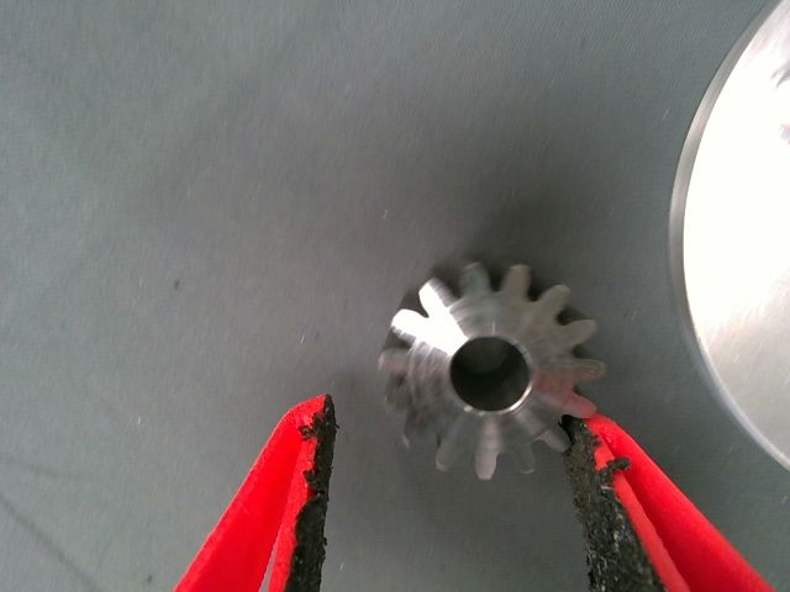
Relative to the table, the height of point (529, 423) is 2.2 centimetres.
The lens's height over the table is 11.1 centimetres.
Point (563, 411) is 2.1 centimetres above the table.
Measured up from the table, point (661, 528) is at 4.7 centimetres.
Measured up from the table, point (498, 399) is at 1.9 centimetres.
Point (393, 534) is 0.0 centimetres above the table.
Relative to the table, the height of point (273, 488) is 4.7 centimetres.
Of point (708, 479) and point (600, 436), point (708, 479) is lower.
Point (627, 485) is 4.1 centimetres above the table.
